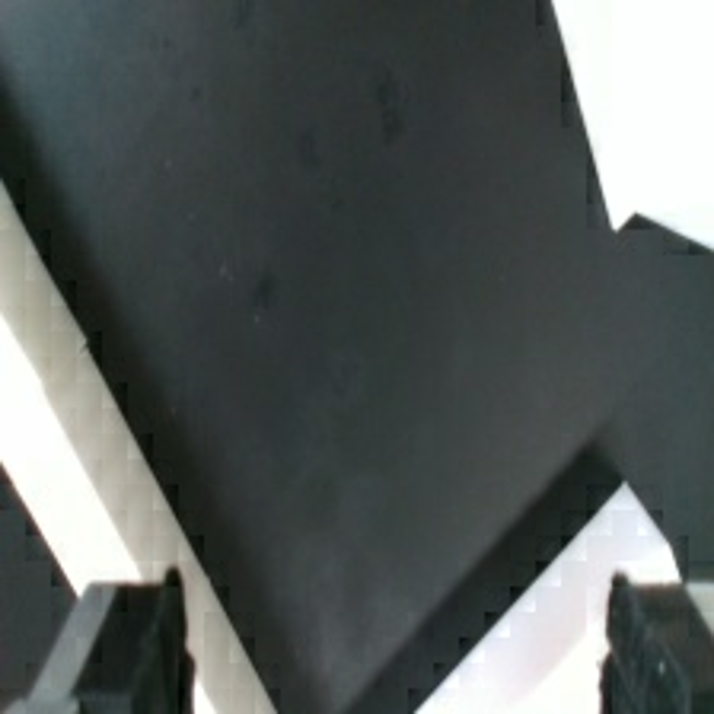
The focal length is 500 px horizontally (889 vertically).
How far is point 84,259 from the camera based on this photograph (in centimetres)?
18.5

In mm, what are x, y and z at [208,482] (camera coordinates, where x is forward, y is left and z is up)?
(201, 61, -30)

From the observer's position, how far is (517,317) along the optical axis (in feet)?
0.64

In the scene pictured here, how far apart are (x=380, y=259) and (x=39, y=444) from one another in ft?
0.39

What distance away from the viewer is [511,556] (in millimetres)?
211

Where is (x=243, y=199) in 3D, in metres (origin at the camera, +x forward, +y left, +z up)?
(0.184, 0.043, 0.031)

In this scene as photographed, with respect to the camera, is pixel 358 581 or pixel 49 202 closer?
pixel 49 202

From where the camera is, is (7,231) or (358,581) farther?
(358,581)

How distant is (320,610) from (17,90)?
0.16 metres

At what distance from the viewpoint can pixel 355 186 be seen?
185 millimetres

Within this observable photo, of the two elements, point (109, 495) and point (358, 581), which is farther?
point (358, 581)

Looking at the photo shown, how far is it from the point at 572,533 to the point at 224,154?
16.3 cm

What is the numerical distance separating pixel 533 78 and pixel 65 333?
176 millimetres

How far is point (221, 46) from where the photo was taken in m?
0.17

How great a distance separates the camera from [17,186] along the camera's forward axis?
0.18 m

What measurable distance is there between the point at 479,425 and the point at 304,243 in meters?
0.08

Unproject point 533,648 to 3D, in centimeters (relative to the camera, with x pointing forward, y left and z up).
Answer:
(19.9, -6.8, -6.6)

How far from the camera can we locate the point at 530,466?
20.5 centimetres

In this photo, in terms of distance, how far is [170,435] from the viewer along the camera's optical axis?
197mm

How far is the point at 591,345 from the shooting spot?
0.649 ft
